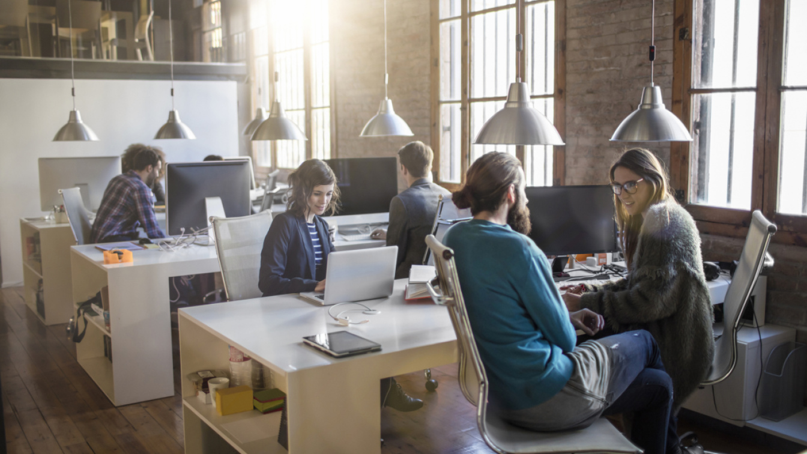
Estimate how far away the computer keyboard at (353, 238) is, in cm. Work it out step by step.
Endpoints: (340, 238), (370, 237)
Physical span ≈ 20.2 cm
Apparent span = √((370 - 340)² + (238 - 237)²) = 30 px
Focal length ≈ 670 px
Depth = focal length × physical span / apparent span = 670 × 20.2 / 30 = 451.1 cm
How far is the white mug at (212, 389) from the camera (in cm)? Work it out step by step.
Endpoints: (215, 377), (215, 404)
Physical span ≈ 10.0 cm
Apparent span = 404 - 377 = 27 px
Depth = focal length × physical span / apparent span = 670 × 10.0 / 27 = 248.1 cm
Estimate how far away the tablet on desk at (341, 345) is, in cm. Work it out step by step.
Endpoints: (303, 337), (380, 349)
Physical span ≈ 24.1 cm
Apparent span = √((380 - 303)² + (349 - 337)²) = 78 px
Depth = focal length × physical span / apparent span = 670 × 24.1 / 78 = 207.0 cm
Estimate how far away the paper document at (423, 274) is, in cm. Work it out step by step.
Endpoints: (409, 274), (435, 274)
Physical span ≈ 11.4 cm
Apparent span = 435 - 409 = 26 px
Depth = focal length × physical span / apparent span = 670 × 11.4 / 26 = 293.8 cm
